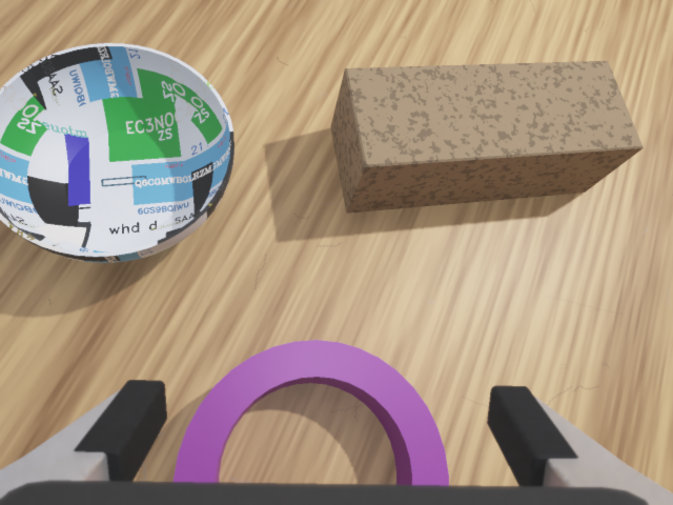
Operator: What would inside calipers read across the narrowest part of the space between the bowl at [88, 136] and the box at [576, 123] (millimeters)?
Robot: 53mm
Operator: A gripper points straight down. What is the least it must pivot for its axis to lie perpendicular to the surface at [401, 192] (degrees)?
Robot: 90 degrees
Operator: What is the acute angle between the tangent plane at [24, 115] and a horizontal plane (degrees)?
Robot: 65 degrees
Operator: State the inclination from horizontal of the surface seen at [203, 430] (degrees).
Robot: 0 degrees
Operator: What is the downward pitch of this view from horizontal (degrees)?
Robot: 68 degrees
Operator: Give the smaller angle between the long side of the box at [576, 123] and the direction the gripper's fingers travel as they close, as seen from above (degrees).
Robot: 10 degrees
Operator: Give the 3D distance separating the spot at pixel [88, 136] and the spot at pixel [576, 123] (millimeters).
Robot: 237mm
